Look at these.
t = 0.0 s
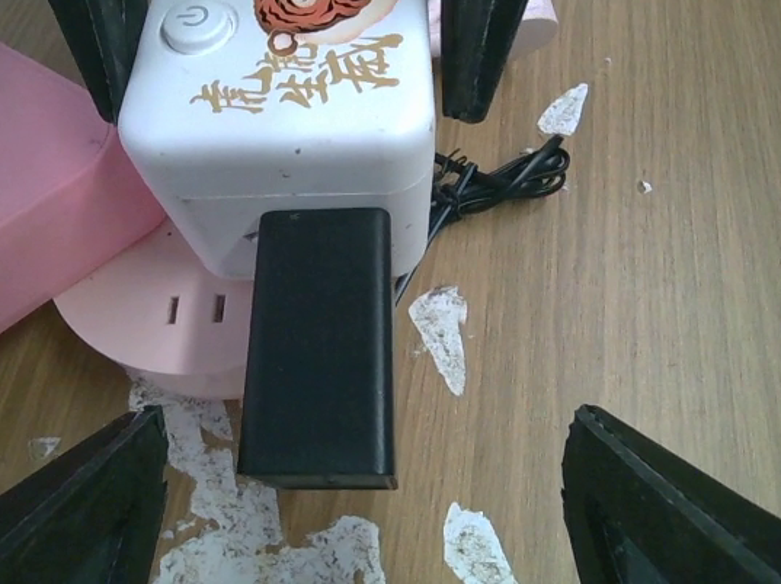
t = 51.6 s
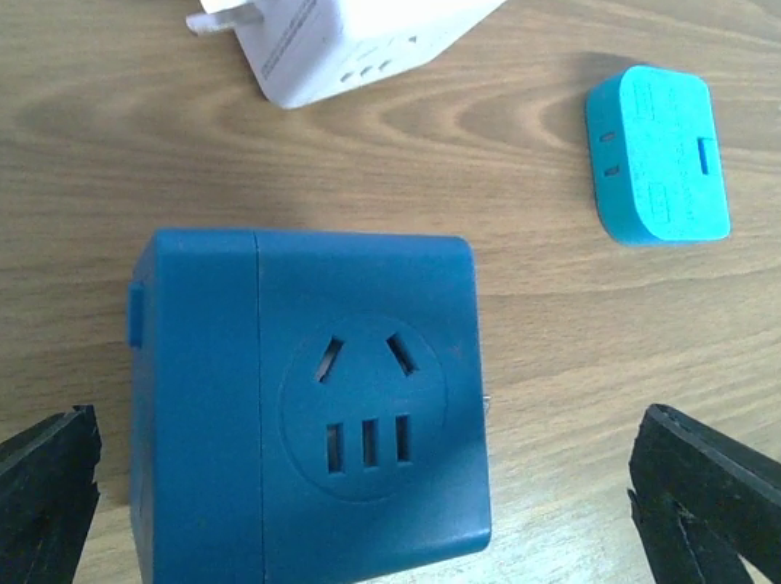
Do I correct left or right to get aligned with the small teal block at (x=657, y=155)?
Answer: Right.
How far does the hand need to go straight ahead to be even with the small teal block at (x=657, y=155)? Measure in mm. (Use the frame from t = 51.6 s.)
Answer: Approx. 125 millimetres.
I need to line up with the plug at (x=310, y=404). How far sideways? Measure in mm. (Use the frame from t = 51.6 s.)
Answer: Left 8 millimetres.
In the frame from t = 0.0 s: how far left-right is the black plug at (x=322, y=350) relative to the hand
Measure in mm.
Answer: Left 7 millimetres.
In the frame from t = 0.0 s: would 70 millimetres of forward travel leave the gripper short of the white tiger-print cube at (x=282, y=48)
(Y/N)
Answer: N.
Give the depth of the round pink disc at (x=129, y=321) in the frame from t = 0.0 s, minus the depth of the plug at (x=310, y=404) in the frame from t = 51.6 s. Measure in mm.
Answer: 59 millimetres.
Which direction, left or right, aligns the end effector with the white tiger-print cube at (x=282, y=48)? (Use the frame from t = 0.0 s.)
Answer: Left.
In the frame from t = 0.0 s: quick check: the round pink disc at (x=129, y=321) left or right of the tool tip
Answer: Left.
